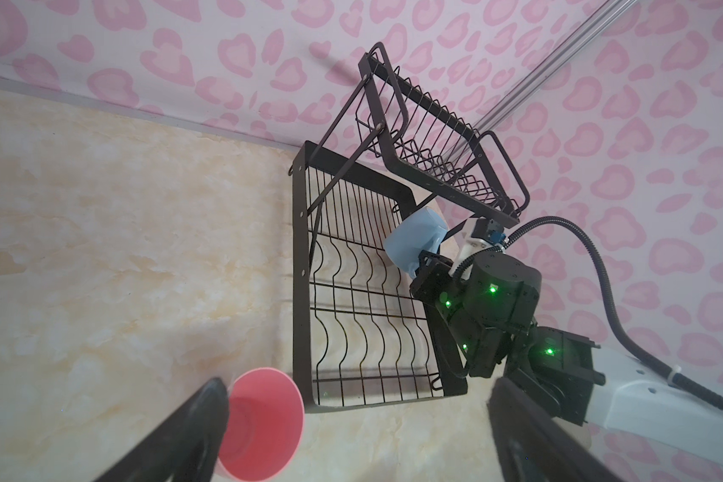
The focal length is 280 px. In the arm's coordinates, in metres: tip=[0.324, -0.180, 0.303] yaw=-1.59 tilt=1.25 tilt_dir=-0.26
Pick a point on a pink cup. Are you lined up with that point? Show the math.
Pink cup: at (266, 418)
Spot straight below the gripper: (184, 457)
Error right in the image ~ 0.060 m
Error up in the image ~ 0.030 m
Image right, in the arm's axes = (cos(yaw), sin(yaw)) = (cos(-1.59), sin(-1.59)) = (-0.019, -1.000)
Image up, in the arm's axes = (-sin(yaw), cos(yaw)) = (1.000, -0.019)
Move = error right * image right + error up * image up = 0.060 * (-0.019, -1.000) + 0.030 * (1.000, -0.019) = (0.029, -0.061) m
Goal = tip + move = (0.324, -0.180) + (0.029, -0.061) = (0.353, -0.241) m
Length of the move = sqrt(0.029**2 + (-0.061)**2) = 0.068 m
Lined up (within 0.02 m)? 0.068 >= 0.02, so no
